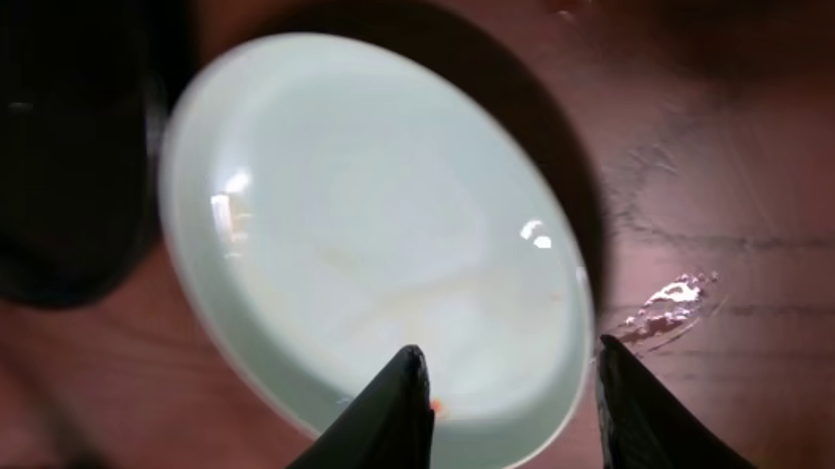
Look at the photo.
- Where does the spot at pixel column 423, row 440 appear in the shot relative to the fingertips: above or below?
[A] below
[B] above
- A
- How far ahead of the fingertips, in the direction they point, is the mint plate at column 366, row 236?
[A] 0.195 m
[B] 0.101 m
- B
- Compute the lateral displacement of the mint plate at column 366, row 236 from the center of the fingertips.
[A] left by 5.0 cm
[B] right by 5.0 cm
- A
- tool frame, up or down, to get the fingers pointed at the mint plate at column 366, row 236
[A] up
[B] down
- B
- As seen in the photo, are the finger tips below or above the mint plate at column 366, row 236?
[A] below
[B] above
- A
